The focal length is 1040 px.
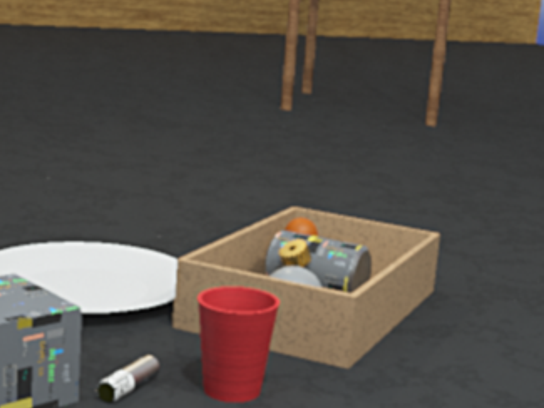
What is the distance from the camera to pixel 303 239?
1208 mm

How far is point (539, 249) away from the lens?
1.536 metres

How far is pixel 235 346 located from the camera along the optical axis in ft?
3.018

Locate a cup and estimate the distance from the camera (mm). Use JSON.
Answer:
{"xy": [235, 340], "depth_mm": 918}

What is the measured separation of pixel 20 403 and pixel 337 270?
0.415 meters

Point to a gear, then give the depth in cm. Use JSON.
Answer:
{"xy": [295, 253], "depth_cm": 116.0}

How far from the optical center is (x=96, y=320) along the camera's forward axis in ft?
3.673

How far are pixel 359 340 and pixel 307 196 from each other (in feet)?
2.388

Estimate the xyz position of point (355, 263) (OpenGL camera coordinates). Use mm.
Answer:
(94, -67, -1172)

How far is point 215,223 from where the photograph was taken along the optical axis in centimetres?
154.6

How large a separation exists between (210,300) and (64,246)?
1.311ft

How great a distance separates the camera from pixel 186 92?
9.427 ft

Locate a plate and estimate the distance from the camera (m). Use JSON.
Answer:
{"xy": [87, 273], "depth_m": 1.259}

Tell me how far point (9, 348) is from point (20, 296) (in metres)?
0.065

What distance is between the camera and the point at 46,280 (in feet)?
4.017

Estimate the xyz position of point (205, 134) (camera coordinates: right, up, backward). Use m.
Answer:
(-0.143, 0.150, -2.263)

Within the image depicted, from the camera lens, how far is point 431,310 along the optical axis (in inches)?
48.35
